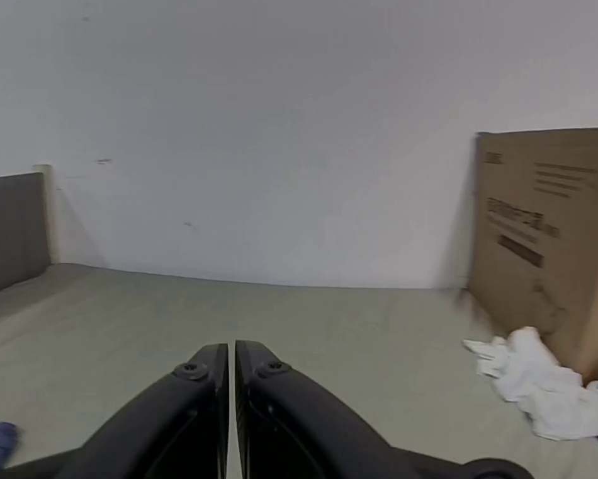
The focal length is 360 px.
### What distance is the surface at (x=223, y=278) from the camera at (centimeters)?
About 120.5 centimeters from the camera.

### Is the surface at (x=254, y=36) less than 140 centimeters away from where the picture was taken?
Yes

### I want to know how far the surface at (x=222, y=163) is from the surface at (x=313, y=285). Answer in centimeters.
Close to 49.7 centimeters.

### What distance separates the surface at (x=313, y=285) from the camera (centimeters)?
The camera is 119.0 centimeters from the surface at (x=313, y=285).

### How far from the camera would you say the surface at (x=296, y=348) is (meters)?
0.786 meters.

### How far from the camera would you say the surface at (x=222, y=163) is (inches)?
Somewhere near 43.4 inches.

